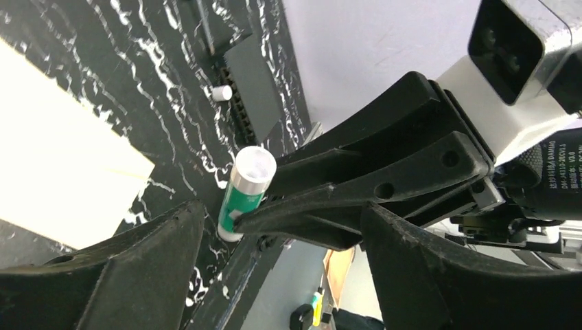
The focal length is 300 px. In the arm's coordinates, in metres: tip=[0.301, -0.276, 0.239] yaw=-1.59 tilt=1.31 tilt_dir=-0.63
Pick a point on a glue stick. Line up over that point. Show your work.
Glue stick: pixel (255, 164)
Going straight down, the gripper lands at: (252, 201)
Error right in the image ≈ -0.015 m
Error up in the image ≈ 0.019 m
Image right, in the arm's axes = (cos(yaw), sin(yaw)) = (cos(-1.59), sin(-1.59)) = (-0.019, -1.000)
Image up, in the arm's axes = (-sin(yaw), cos(yaw)) = (1.000, -0.019)
Move = error right · image right + error up · image up = -0.015 · (-0.019, -1.000) + 0.019 · (1.000, -0.019) = (0.019, 0.015) m
Target = tip + move = (0.301, -0.276) + (0.019, 0.015) = (0.320, -0.261) m
Length of the move = √(0.019² + 0.015²) = 0.024 m
Lined up already (within 0.02 m)? 0.024 ≥ 0.02, so no
